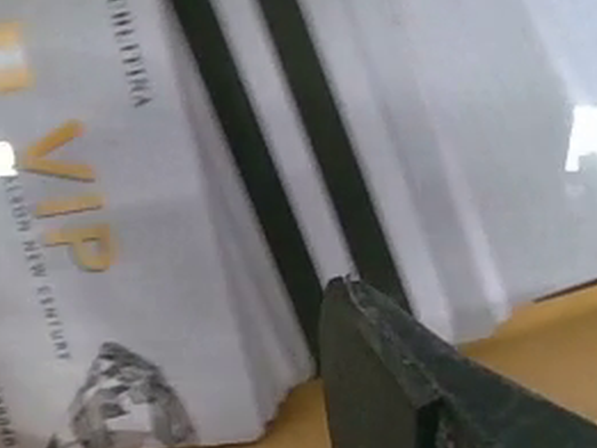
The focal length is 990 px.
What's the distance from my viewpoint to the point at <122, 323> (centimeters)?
16.9 cm.
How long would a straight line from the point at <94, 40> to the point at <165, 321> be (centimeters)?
4.9 cm.
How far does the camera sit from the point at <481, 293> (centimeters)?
17.1 cm.
